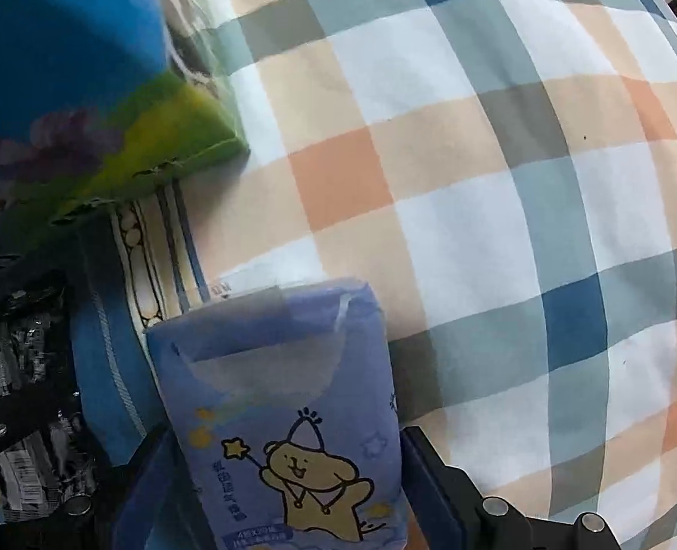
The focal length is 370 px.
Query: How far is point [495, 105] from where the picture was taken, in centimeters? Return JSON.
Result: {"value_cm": 12.0}
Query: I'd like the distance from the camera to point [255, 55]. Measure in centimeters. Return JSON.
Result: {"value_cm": 12.6}
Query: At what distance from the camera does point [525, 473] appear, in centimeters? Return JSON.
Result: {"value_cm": 12.2}
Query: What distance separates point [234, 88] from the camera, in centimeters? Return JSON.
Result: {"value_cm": 12.6}
